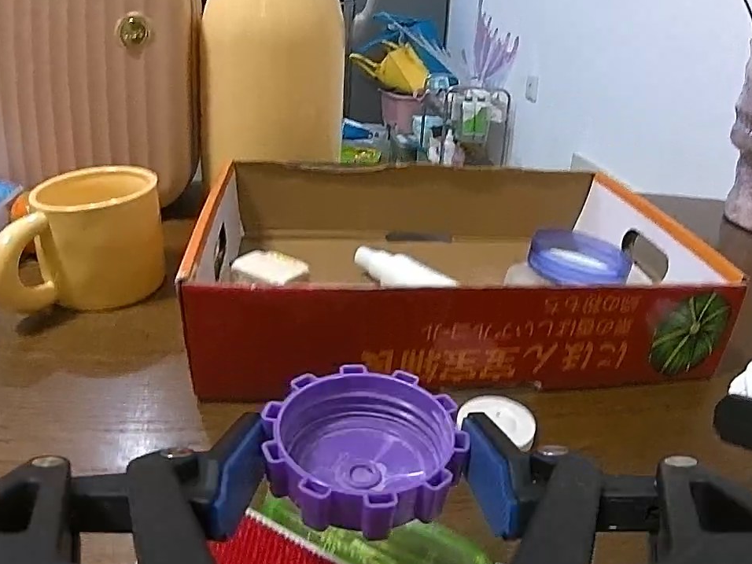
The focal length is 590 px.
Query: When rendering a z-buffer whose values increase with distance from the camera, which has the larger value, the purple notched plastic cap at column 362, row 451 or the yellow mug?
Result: the yellow mug
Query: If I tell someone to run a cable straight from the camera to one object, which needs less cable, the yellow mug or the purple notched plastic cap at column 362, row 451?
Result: the purple notched plastic cap
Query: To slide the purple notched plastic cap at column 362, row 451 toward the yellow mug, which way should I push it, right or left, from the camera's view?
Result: left
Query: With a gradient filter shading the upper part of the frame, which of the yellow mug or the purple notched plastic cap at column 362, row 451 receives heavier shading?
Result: the yellow mug
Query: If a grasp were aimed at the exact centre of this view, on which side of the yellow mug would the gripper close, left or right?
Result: right
